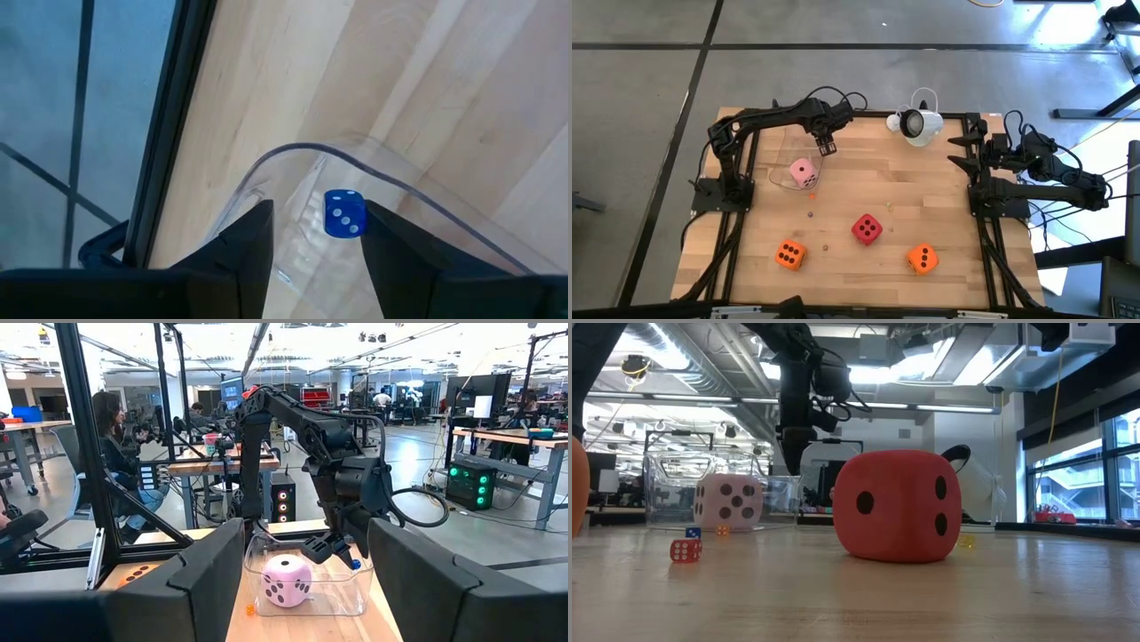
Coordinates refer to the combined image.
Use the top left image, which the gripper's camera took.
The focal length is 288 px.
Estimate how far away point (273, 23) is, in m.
0.206
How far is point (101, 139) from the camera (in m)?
1.483
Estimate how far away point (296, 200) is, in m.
0.233
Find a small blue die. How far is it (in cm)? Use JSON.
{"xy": [344, 213], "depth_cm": 9.9}
